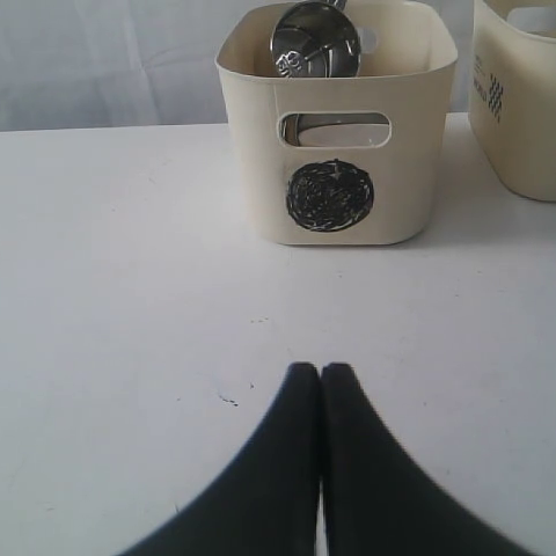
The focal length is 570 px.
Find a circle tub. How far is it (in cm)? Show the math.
Position in the image: (337, 151)
Edge pixels: (229, 122), (444, 122)
Size in pixels = 444 - 229 = 215 px
Physical size ≈ 15.6 cm
Depth = focal length * physical size / size in pixels = 570 * 15.6 / 215 = 41.4 cm
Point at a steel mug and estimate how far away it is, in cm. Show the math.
Position in the image: (315, 42)
Edge pixels: (271, 38), (359, 38)
Size in pixels = 359 - 271 = 88 px
Physical size ≈ 7.4 cm
Depth = focal length * physical size / size in pixels = 570 * 7.4 / 88 = 47.9 cm
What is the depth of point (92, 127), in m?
0.705
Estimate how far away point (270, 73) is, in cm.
53.2
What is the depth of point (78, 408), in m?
0.340
